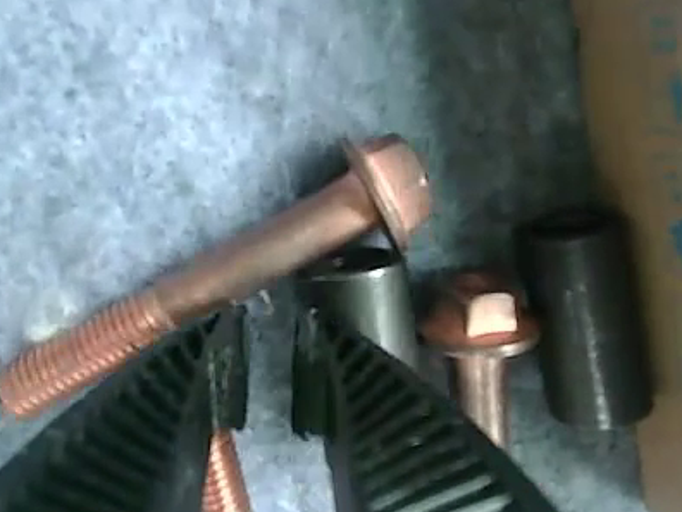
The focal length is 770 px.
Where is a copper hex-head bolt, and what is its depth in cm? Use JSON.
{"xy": [476, 324], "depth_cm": 12.3}
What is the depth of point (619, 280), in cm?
12.6
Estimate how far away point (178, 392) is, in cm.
10.4
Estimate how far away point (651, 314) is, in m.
0.129
